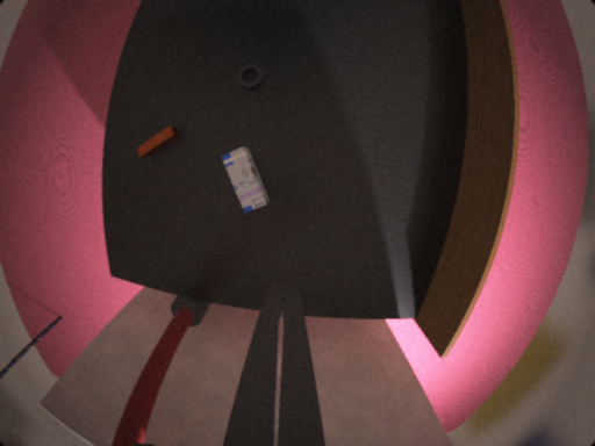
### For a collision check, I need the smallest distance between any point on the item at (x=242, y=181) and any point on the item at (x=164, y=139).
12.0 cm

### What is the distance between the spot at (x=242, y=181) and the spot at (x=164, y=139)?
19.2 cm

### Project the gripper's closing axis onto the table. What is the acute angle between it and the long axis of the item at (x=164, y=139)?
22°

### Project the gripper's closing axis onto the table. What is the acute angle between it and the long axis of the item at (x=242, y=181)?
69°

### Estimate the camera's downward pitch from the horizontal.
75°

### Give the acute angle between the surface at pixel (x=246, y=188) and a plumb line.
90°

